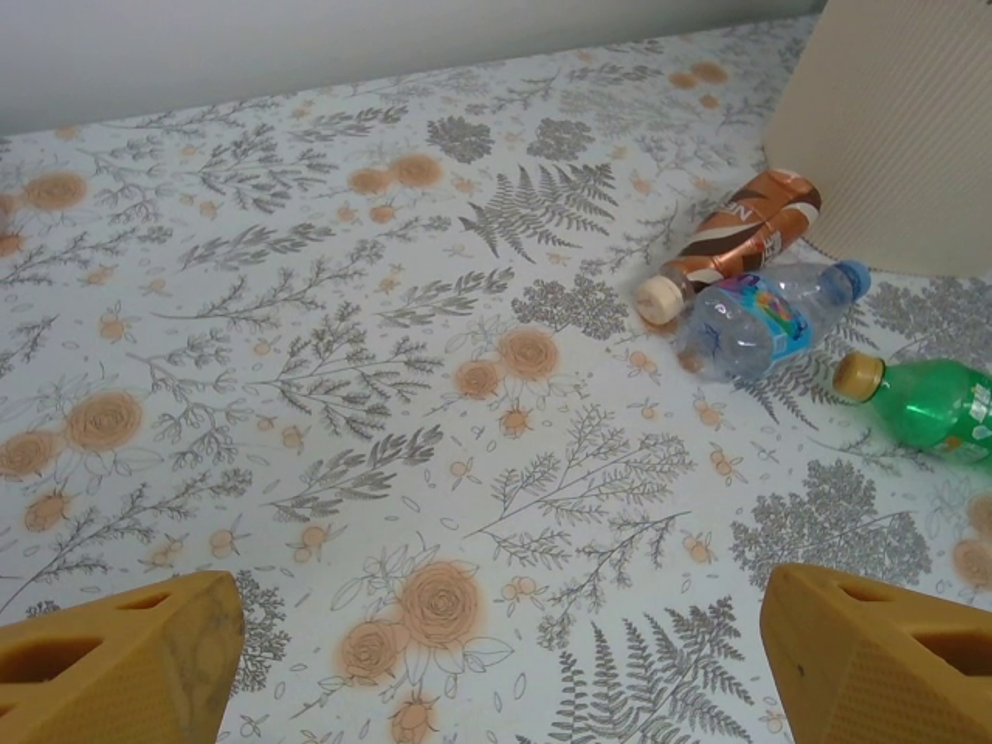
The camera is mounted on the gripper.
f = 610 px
<question>Should you shift left or right to be lined up with the green bottle at <935, 403>?</question>
<answer>right</answer>
<question>How far do the fingertips need to slide left or right to match up with the brown-labelled bottle at <769, 213>?</question>
<answer>right: 0.198 m</answer>
<question>Along the tool's pointing axis, how far past the tip is the green bottle at <935, 403>?</question>
<answer>around 0.268 m</answer>
<question>What is the depth gap between the gripper fingertips and the brown-labelled bottle at <769, 213>, along the approach direction only?</question>
<answer>around 0.381 m</answer>
